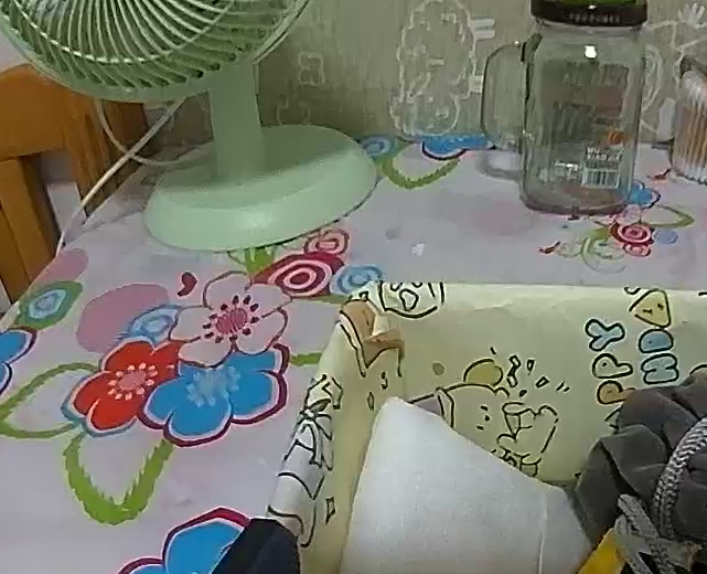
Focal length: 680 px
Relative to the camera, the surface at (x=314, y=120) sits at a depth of 576 mm.
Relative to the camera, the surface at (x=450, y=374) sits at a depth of 205 mm.
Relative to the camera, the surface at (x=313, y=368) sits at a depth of 328 mm.
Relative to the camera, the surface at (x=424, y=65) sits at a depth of 533 mm.
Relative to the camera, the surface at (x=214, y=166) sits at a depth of 495 mm.
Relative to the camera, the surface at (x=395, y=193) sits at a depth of 474 mm.
